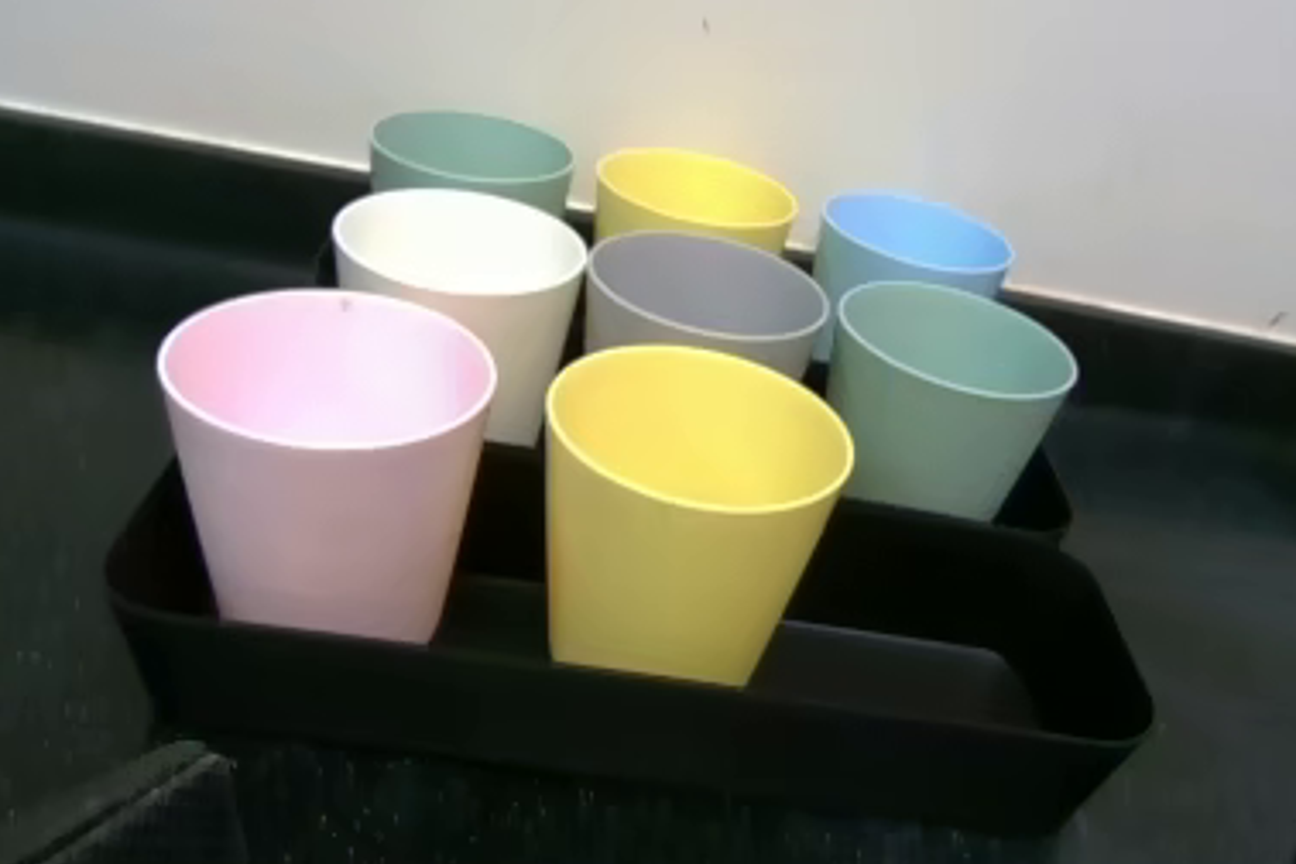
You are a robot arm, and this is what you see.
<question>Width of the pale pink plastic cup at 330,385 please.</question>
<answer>I'd say 2.6 inches.</answer>
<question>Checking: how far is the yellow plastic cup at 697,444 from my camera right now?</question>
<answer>It's roughly 12.2 inches from the lens.</answer>
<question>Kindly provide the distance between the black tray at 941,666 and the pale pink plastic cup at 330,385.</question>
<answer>About 8.0 inches.</answer>
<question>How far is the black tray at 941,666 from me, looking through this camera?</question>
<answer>Approximately 13.9 inches.</answer>
